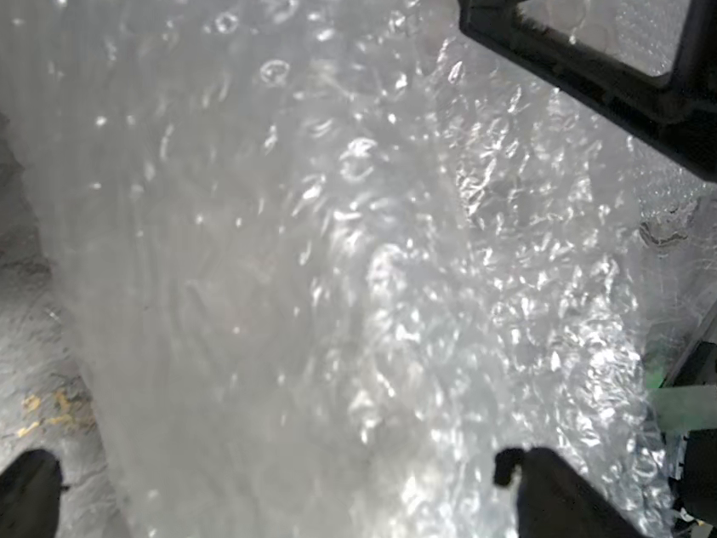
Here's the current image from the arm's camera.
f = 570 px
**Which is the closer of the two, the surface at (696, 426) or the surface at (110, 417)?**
That's the surface at (110, 417).

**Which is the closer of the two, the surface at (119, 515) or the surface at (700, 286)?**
That's the surface at (119, 515).

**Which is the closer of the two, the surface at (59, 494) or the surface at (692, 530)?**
That's the surface at (59, 494).

